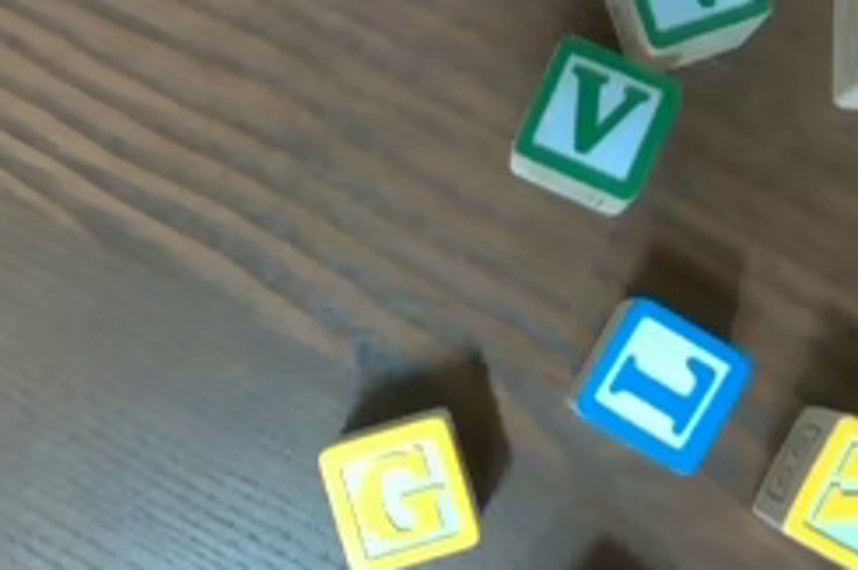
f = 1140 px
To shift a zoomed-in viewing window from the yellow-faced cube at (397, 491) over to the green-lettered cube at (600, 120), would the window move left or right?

right

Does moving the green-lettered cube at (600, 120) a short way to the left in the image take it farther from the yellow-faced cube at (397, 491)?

no

